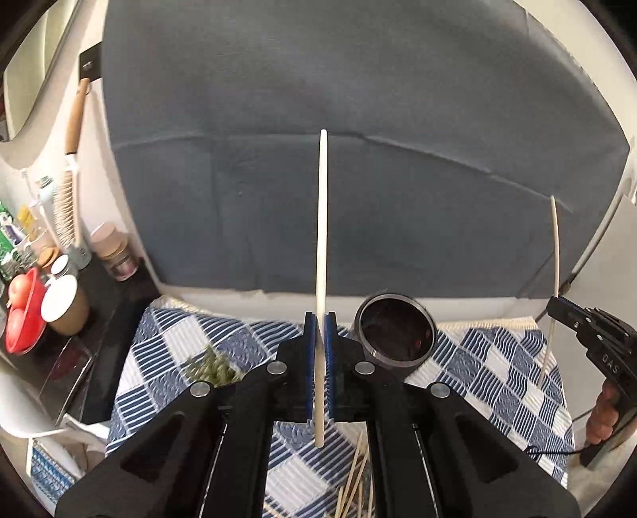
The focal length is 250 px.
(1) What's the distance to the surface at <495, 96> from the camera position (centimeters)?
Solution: 20.9 cm
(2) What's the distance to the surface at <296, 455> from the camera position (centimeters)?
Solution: 26.9 cm
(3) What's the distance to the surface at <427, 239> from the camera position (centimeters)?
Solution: 38.5 cm
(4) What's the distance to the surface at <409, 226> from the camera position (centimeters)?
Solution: 36.6 cm
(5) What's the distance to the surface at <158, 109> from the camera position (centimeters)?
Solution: 22.6 cm
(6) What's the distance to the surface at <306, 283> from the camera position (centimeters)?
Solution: 45.9 cm
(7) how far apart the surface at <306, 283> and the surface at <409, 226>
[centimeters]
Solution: 21.5 cm
